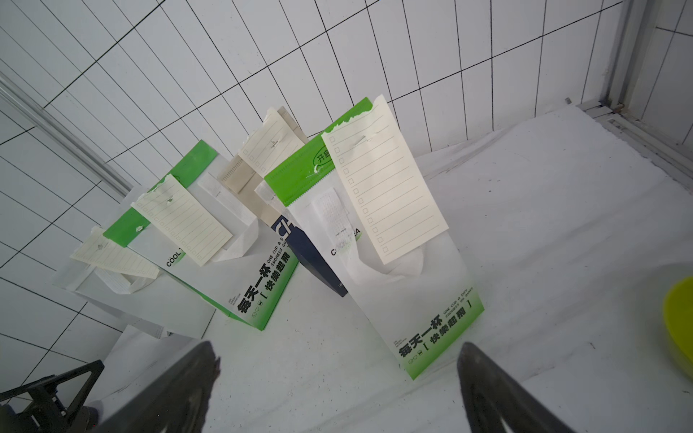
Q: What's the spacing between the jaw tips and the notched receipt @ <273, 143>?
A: 269 mm
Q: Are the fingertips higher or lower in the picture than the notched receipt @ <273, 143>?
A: Lower
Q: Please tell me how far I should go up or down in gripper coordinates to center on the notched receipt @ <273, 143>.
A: Up 27 mm
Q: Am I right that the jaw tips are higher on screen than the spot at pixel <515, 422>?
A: Yes
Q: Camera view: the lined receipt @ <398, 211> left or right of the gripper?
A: Right
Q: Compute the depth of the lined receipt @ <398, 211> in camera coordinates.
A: 237 mm
